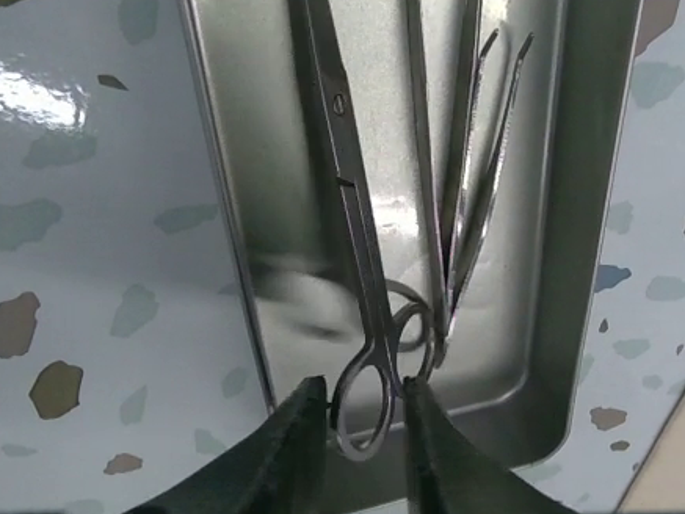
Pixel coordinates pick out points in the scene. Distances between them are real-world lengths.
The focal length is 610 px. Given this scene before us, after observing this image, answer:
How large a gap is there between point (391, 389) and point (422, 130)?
0.250ft

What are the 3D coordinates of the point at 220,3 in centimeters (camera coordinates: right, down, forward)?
(-2.5, -5.2, 13.0)

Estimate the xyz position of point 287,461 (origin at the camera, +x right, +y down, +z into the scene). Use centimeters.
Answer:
(-0.8, 3.1, 9.3)

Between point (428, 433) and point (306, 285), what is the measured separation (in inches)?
2.94

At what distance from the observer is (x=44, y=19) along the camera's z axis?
0.126 meters

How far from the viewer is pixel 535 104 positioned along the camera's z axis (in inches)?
6.15

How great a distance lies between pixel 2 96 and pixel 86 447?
10.1 centimetres

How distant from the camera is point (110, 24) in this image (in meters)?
0.128

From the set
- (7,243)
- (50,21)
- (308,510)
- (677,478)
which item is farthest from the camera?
(677,478)

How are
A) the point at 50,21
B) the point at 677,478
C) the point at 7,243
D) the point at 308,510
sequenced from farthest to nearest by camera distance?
1. the point at 677,478
2. the point at 7,243
3. the point at 50,21
4. the point at 308,510

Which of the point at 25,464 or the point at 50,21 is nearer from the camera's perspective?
the point at 50,21

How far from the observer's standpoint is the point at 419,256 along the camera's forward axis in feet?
0.566

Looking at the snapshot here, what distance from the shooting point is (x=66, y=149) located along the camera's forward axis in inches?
5.47

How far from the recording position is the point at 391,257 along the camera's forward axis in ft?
0.560

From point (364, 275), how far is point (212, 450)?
79 mm

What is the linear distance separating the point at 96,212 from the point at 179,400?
62mm

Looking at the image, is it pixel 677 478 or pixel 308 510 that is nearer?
pixel 308 510

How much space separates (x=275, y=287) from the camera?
16.8 cm

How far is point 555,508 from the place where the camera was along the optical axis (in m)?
0.072

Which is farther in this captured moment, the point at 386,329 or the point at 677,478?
the point at 677,478

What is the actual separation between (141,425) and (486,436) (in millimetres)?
109

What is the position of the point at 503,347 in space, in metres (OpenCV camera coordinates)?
(0.054, 0.030, 0.198)

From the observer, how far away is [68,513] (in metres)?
0.195
